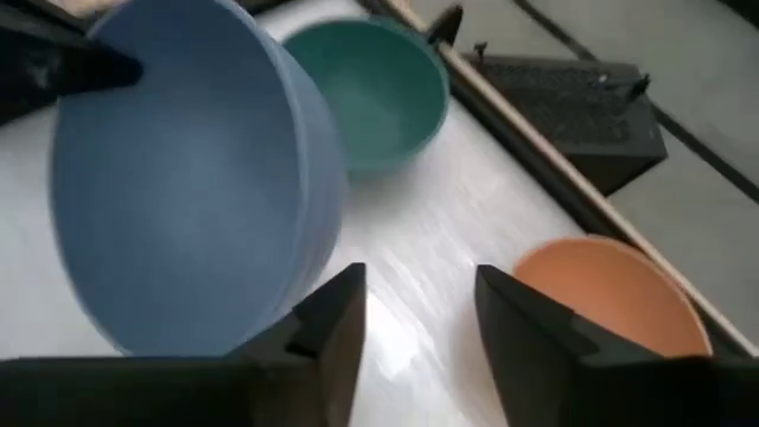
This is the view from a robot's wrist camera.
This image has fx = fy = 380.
Looking at the gripper, you'd find the teal bowl near (x=375, y=69) off to the left in this shot.
From the camera's view, the hand is located, with respect to the orange bowl near (x=588, y=272), on the left.
Considering only the image's vertical axis, the way the teal bowl near (x=375, y=69) lies from the orange bowl near (x=588, y=272) is up.
